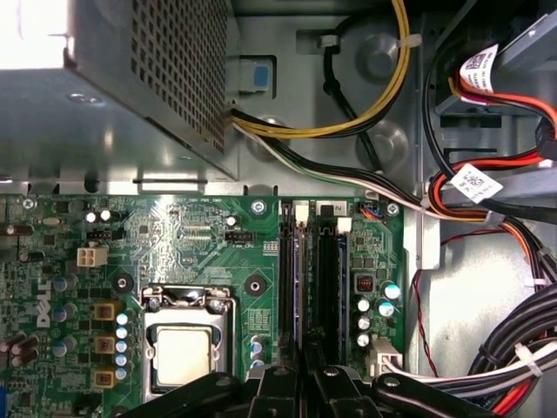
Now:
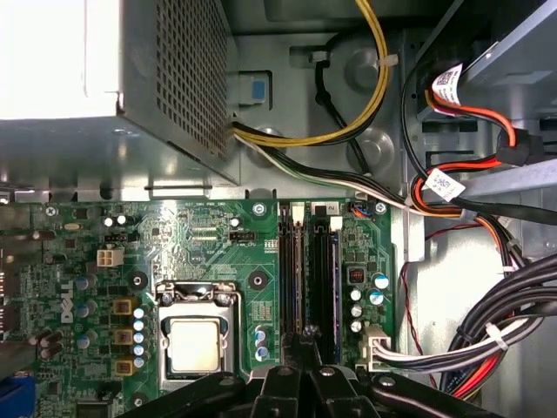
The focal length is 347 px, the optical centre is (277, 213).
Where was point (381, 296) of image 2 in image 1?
[391, 307]
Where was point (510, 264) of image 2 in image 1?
[541, 276]
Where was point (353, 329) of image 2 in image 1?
[360, 343]
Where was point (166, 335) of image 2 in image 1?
[152, 344]
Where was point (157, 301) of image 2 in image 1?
[143, 306]
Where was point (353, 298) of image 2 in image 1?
[361, 308]
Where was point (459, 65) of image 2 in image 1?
[495, 46]
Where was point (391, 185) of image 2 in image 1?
[404, 185]
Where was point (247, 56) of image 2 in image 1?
[250, 39]
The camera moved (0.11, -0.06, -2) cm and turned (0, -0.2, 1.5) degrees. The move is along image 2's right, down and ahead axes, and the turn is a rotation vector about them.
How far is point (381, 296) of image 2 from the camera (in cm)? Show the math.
Match in image 1: (391, 307)
Lens distortion: small
Corrected for the turn = (391, 307) rotated by (0, 0.2, -1.5) degrees = (395, 304)
Disparity in x = 395 - 381 = 14 px
Pixels from centre = 395 - 277 = 118 px
Depth = (focal length * move right - pixels from centre * move ahead) / disparity = (347 * 0.11 - 118 * (-2)) / 14 = (38.17 - (-236)) / 14 = 274.17 / 14 = 19.6 cm
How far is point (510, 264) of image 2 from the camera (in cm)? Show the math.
Match in image 1: (541, 276)
Lens distortion: small
Corrected for the turn = (541, 276) rotated by (0, 0.2, -1.5) degrees = (544, 269)
Disparity in x = 544 - 510 = 34 px
Pixels from centre = 544 - 277 = 267 px
Depth = (focal length * move right - pixels from centre * move ahead) / disparity = (347 * 0.11 - 267 * (-2)) / 34 = (38.17 - (-534)) / 34 = 572.17 / 34 = 16.8 cm
